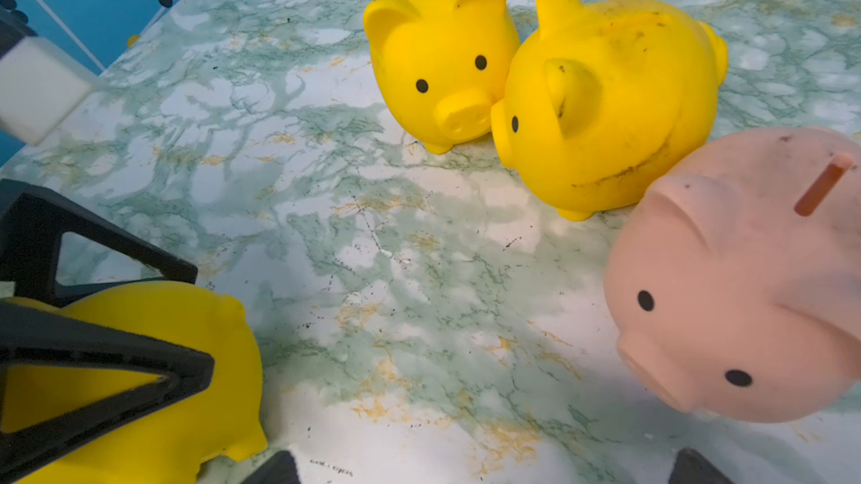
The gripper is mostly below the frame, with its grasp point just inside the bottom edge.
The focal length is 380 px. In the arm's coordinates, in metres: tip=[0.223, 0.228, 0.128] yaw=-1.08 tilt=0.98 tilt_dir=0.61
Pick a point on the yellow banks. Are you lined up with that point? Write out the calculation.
Yellow banks: pixel (439, 49)
Spot straight below the gripper: (516, 477)
Gap right in the image ≈ -0.028 m
Gap up in the image ≈ 0.198 m
Image right, in the arm's axes = (cos(yaw), sin(yaw)) = (cos(-1.08), sin(-1.08)) = (0.471, -0.882)
Image up, in the arm's axes = (-sin(yaw), cos(yaw)) = (0.882, 0.471)
Move = gap right × image right + gap up × image up = -0.028 × (0.471, -0.882) + 0.198 × (0.882, 0.471) = (0.161, 0.118) m
Target = tip + move = (0.223, 0.228) + (0.161, 0.118) = (0.384, 0.346) m
Distance to move = √(0.161² + 0.118²) = 0.200 m
Lined up (within 0.02 m)? 0.200 ≥ 0.02, so no
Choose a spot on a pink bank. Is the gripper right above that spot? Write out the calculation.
Pink bank: pixel (765, 275)
Spot straight below the gripper: (516, 477)
Gap right in the image ≈ 0.089 m
Gap up in the image ≈ 0.052 m
Image right, in the arm's axes = (cos(yaw), sin(yaw)) = (cos(-1.08), sin(-1.08)) = (0.471, -0.882)
Image up, in the arm's axes = (-sin(yaw), cos(yaw)) = (0.882, 0.471)
Move = gap right × image right + gap up × image up = 0.089 × (0.471, -0.882) + 0.052 × (0.882, 0.471) = (0.088, -0.054) m
Target = tip + move = (0.223, 0.228) + (0.088, -0.054) = (0.311, 0.174) m
Distance to move = √(0.088² + (-0.054)²) = 0.103 m
Lined up (within 0.02 m)? 0.103 ≥ 0.02, so no
